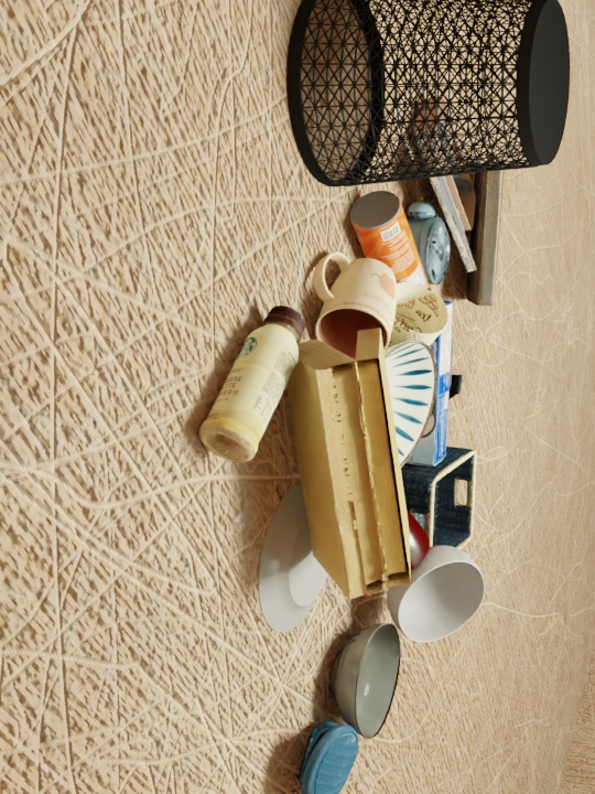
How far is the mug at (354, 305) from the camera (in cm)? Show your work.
Edges: (354, 260), (354, 358)
Actual size: about 11.1 cm
Size in pixels = 358 - 260 = 98 px
Focal length: about 1010 px
Distance from the camera = focal length * actual size / size in pixels = 1010 * 11.1 / 98 = 114.4 cm
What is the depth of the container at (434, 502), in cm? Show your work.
Edges: (448, 447), (448, 545)
Actual size: about 14.2 cm
Size in pixels = 545 - 447 = 98 px
Distance from the camera = focal length * actual size / size in pixels = 1010 * 14.2 / 98 = 146.3 cm
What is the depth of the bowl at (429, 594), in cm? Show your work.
Edges: (472, 559), (401, 632)
Actual size: about 13.6 cm
Size in pixels = sqrt((472 - 401)^2 + (632 - 559)^2) = 102 px
Distance from the camera = focal length * actual size / size in pixels = 1010 * 13.6 / 102 = 134.7 cm
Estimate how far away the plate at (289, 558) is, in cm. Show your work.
Edges: (299, 483), (278, 632)
Actual size: about 17.2 cm
Size in pixels = sqrt((299 - 278)^2 + (632 - 483)^2) = 150 px
Distance from the camera = focal length * actual size / size in pixels = 1010 * 17.2 / 150 = 115.8 cm
